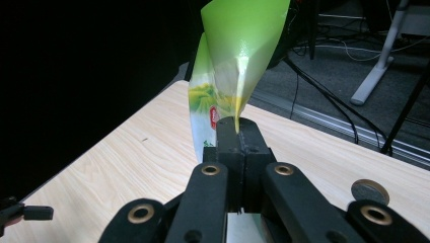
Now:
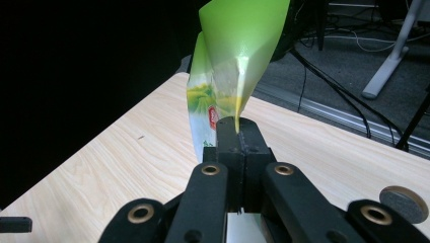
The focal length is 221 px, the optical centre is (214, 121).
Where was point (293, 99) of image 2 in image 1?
[286, 105]
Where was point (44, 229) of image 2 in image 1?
[58, 220]
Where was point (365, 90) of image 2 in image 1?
[353, 97]
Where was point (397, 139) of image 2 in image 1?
[382, 143]
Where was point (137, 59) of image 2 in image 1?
[137, 66]
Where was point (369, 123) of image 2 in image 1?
[357, 128]
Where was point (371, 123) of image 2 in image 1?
[359, 128]
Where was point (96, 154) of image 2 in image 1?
[104, 154]
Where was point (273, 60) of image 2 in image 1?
[267, 67]
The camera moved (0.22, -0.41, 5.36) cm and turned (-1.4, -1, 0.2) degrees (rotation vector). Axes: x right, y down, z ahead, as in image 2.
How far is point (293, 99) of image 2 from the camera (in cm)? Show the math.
Same point in image 1: (286, 105)
Lens distortion: small
Corrected for the turn = (286, 105) rotated by (1.4, 1, -0.2) degrees = (290, 99)
Parallax in x = 290 - 293 = -3 px, too small to triangulate
Estimated depth ≈ 131.3 cm
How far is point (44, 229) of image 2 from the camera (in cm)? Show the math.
Same point in image 1: (58, 220)
Lens distortion: small
Corrected for the turn = (58, 220) rotated by (1.4, 1, -0.2) degrees = (66, 213)
Parallax in x = 66 - 44 = 22 px
Pixels from centre = 66 - 214 = -148 px
Depth = (focal length · move right - pixels from centre · move ahead) / parallax = (221 · 0.22 - (-148) · 5.36) / 22 = (48.62 - (-793.28)) / 22 = 841.9 / 22 = 38.3 cm
